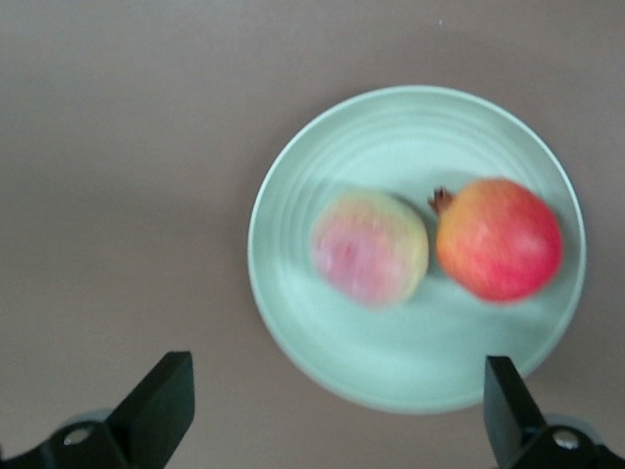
- the red-yellow fruit at (499, 244) position wrt fingertips: Right by 83 mm, then up by 12 mm, then forward by 123 mm
- the plate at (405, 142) position wrt fingertips: Right by 32 mm, then up by 69 mm, then forward by 181 mm
